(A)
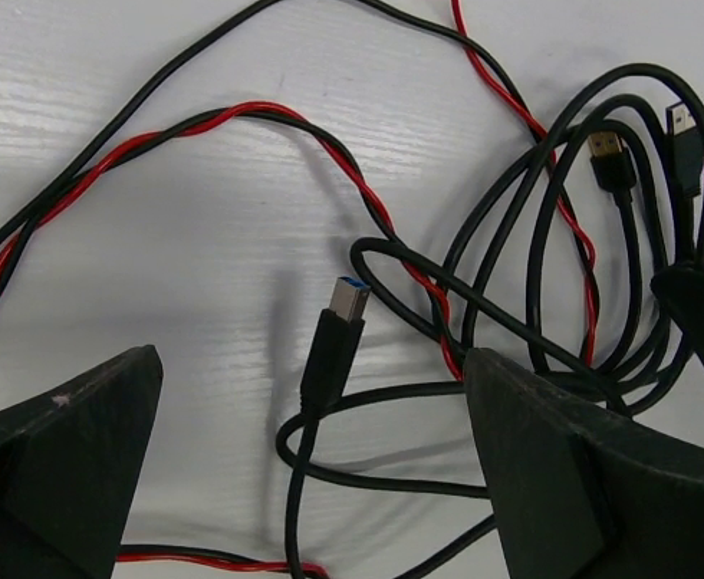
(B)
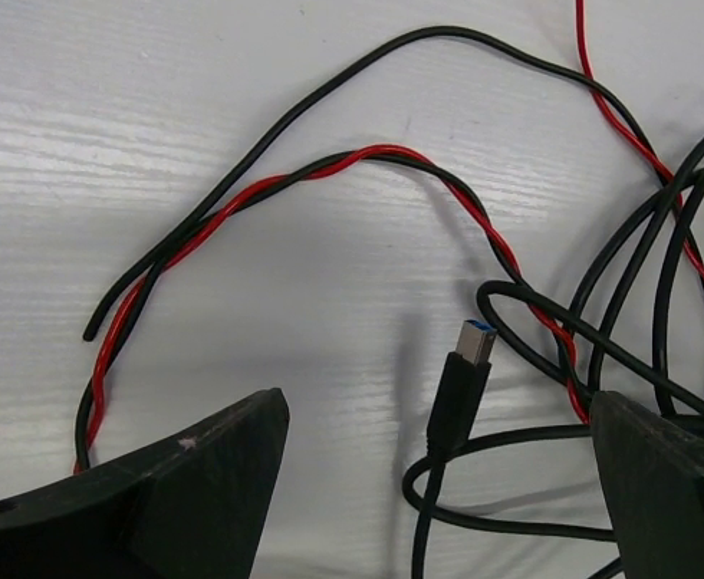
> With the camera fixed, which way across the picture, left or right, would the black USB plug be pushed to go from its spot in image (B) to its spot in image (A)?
left
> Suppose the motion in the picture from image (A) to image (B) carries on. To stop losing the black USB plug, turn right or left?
right
